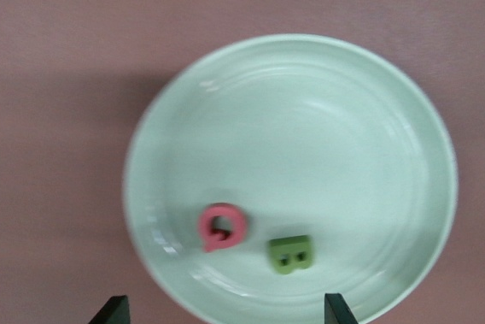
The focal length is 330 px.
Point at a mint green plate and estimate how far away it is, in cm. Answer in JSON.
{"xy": [299, 130], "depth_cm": 20.7}
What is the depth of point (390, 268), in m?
0.219
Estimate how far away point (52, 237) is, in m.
0.245
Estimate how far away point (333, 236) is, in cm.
22.6
